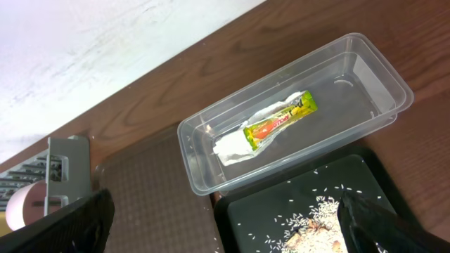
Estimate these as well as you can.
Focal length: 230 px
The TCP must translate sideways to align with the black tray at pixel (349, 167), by 20 cm right.
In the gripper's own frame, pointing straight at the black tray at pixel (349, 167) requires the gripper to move down.
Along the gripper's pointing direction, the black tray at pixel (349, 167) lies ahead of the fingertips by 23 cm.
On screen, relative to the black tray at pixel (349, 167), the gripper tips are lower.
